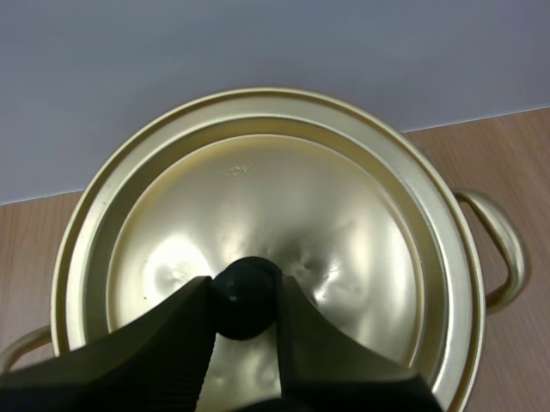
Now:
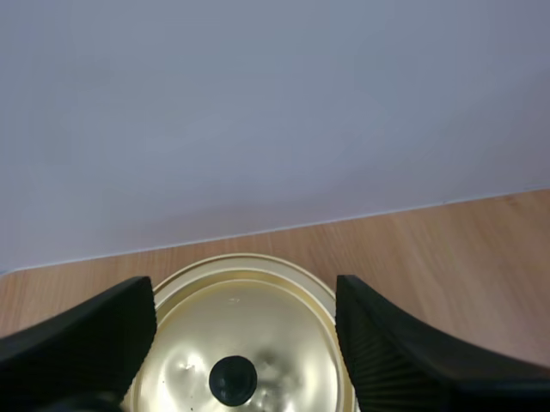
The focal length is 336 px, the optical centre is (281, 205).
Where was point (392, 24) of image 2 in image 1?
out of view
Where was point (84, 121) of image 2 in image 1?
out of view
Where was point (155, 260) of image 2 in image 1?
hidden
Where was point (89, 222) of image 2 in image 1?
[72, 133]
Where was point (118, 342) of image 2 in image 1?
on the gripper
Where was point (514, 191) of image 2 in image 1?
out of view
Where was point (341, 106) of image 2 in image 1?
out of view
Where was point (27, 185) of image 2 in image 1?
out of view
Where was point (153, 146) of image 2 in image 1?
out of view
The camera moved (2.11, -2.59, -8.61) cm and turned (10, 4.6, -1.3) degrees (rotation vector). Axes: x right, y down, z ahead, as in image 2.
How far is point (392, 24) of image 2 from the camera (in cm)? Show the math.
In image 1: out of view, so can't triangulate
Estimated depth: about 15.9 cm
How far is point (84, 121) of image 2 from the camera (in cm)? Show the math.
In image 1: out of view, so can't triangulate
Estimated depth: about 17.9 cm
